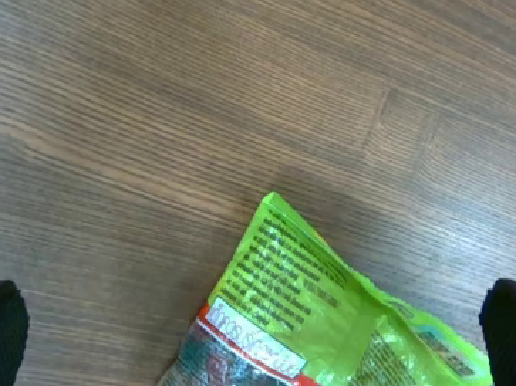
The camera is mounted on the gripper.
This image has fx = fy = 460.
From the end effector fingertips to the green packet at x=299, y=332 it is 12.6 centimetres.
